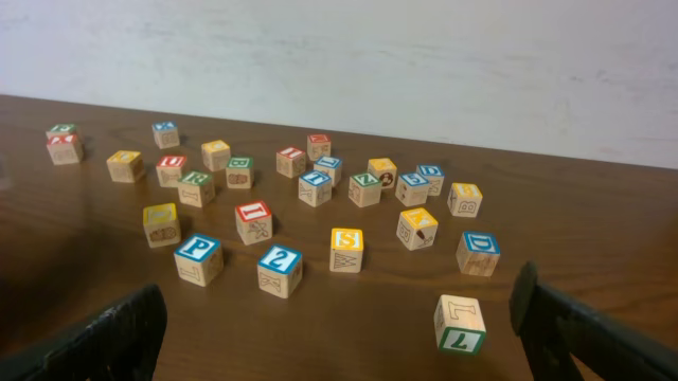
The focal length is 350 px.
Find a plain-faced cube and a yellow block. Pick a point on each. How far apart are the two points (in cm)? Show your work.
Plain-faced cube: at (458, 316), depth ≈ 25.9 cm
Yellow block: at (346, 237), depth ≈ 32.8 cm
Difference across the image ≈ 9.7 cm
Depth difference = 32.8 − 25.9 = 6.9 cm
Distance = √(difference across the image² + depth difference²) = √(9.7² + 6.9²) = 11.9 cm
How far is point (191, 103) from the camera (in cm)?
63.4
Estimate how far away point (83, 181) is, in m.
0.436
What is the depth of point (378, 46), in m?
0.545
